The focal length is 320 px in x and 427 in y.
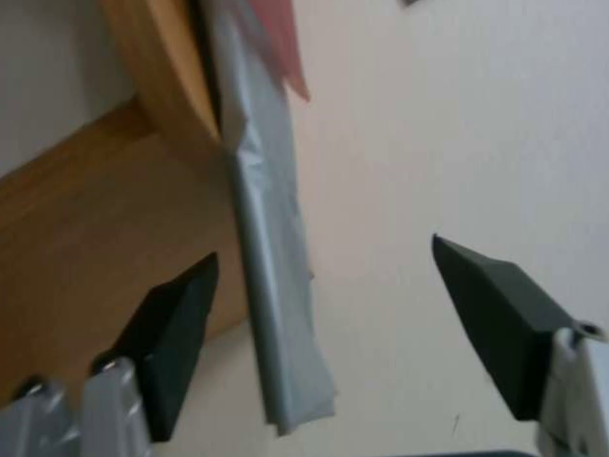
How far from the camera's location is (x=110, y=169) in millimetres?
106

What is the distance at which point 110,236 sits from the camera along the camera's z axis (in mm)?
135

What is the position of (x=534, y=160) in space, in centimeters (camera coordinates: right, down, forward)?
(29.0, -6.4, 39.7)

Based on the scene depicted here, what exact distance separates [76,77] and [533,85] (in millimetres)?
498

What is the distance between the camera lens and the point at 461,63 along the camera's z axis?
431 mm

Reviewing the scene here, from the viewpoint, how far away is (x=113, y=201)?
12.0 centimetres

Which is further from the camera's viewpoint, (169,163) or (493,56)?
(493,56)

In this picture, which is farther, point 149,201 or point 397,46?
point 397,46

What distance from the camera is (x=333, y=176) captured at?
42.9cm

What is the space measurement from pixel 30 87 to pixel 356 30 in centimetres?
43.9

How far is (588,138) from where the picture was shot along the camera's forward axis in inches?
15.41

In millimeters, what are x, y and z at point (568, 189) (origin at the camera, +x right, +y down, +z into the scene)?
(324, -36, 386)

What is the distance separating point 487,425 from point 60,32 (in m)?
0.441

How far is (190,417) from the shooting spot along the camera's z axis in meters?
0.406

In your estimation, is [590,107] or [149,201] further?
[590,107]

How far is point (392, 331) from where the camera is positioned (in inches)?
15.27

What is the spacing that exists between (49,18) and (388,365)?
379 millimetres

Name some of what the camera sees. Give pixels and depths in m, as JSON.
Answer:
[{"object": "bench side panel", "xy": [69, 241], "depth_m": 0.126}]
